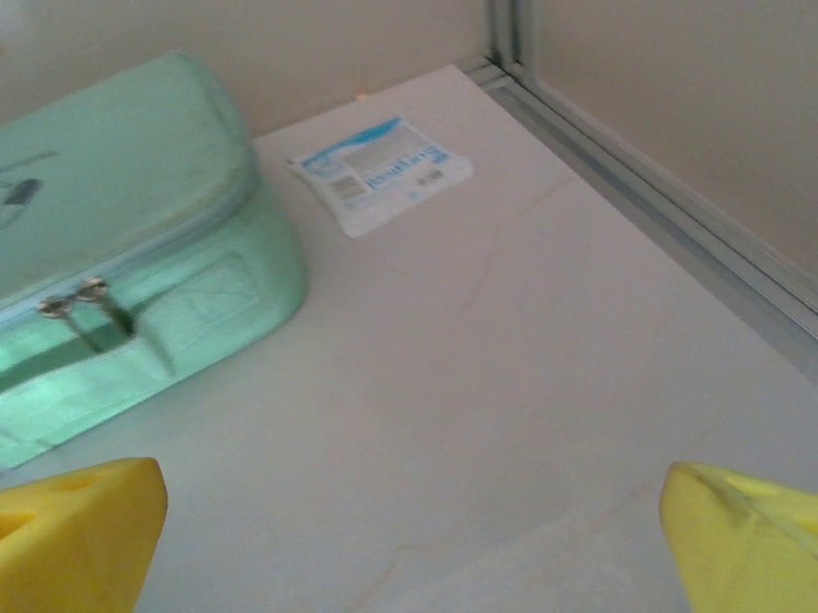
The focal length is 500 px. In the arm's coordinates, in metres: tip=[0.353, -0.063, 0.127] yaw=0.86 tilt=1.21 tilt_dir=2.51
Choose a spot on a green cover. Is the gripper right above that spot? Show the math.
Green cover: pixel (132, 185)
Going straight down, the gripper lands at: (476, 611)
Error right in the picture ≈ -0.145 m
Error up in the picture ≈ 0.167 m
Picture right, in the arm's axes = (cos(yaw), sin(yaw)) = (cos(0.86), sin(0.86)) = (0.652, 0.758)
Picture up, in the arm's axes = (-sin(yaw), cos(yaw)) = (-0.758, 0.652)
Move = error right × picture right + error up × picture up = -0.145 × (0.652, 0.758) + 0.167 × (-0.758, 0.652) = (-0.221, -0.001) m
New position = tip + move = (0.353, -0.063) + (-0.221, -0.001) = (0.132, -0.064) m
Length of the move = √((-0.221)² + (-0.001)²) = 0.221 m
Lined up (within 0.02 m)? 0.221 ≥ 0.02, so no
